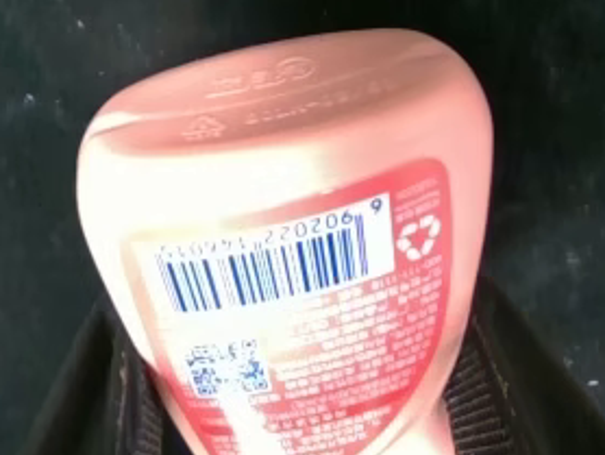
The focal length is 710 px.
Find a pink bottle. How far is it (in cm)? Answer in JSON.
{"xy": [286, 170], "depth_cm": 7.6}
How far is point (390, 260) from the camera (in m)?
0.083
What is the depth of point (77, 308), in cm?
12.3
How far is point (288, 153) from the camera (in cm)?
7.5
